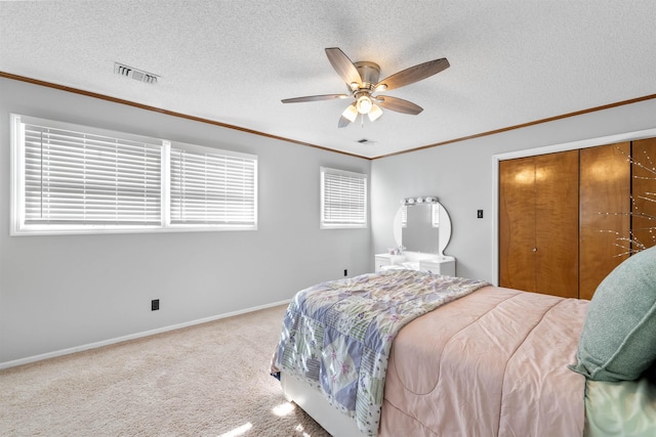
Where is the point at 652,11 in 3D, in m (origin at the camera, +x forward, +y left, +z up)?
(1.66, -1.86, 1.19)

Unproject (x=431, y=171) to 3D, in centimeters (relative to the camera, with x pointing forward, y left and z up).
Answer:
(455, -162, 74)

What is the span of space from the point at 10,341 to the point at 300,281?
3021 mm

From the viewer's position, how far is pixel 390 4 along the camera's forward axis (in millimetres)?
1635

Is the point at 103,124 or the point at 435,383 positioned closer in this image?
the point at 435,383

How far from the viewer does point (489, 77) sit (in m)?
2.42

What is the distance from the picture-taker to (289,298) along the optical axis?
4.33 m

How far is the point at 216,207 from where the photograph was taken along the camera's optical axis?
12.0ft

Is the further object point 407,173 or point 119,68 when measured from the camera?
point 407,173

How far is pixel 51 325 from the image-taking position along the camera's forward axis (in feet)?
8.59

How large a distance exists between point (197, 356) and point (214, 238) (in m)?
1.40

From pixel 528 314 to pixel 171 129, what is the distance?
12.1ft

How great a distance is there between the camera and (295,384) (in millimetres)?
1924

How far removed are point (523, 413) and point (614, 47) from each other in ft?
8.11

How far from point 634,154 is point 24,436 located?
537cm

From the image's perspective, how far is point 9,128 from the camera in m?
2.45

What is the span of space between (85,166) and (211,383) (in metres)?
2.33

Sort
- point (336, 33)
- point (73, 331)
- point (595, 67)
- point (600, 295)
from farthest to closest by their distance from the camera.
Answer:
point (73, 331), point (595, 67), point (336, 33), point (600, 295)

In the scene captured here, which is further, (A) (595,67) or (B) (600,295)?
(A) (595,67)

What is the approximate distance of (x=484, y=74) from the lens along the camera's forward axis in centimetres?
237

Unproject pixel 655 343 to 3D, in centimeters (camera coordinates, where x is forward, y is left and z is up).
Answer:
(89, -101, -38)

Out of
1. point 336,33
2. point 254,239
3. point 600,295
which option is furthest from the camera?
point 254,239

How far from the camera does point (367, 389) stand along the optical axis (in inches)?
55.1
